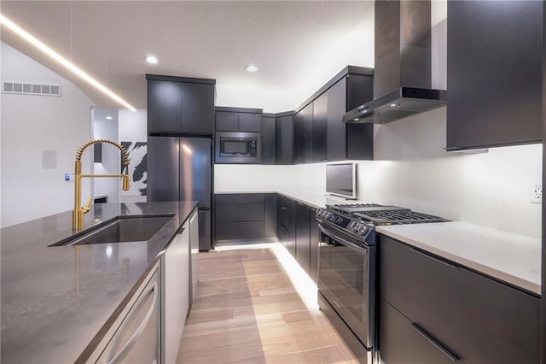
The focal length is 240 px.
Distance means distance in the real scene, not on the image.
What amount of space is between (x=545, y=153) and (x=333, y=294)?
1650 mm

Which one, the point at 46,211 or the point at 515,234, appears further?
the point at 46,211

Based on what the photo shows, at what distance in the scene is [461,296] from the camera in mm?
988

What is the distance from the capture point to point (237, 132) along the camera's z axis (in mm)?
4168

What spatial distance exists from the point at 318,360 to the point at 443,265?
1104 mm

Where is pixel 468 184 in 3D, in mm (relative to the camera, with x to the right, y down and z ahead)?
(1269, 19, 1532)

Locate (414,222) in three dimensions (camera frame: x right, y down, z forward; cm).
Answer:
(93, 27, 156)

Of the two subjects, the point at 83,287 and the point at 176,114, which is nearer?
the point at 83,287

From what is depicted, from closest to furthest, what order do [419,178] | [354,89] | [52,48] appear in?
[419,178] → [354,89] → [52,48]

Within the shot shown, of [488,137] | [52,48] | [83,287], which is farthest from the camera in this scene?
[52,48]

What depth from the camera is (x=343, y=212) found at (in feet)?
6.34

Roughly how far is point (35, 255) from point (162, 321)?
23.0 inches

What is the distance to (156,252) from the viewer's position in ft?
3.22

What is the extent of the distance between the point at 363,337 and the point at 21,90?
627 cm

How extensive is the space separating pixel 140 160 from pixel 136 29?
3.69 meters

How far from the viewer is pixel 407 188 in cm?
206

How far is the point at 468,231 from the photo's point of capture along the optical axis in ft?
4.48

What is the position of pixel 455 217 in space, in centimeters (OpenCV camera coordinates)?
(125, 24, 162)

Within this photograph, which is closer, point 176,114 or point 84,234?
point 84,234

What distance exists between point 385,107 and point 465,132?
705 millimetres

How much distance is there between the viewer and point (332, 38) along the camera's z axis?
272cm

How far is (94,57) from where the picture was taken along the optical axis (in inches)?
121

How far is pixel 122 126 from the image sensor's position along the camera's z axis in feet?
18.4
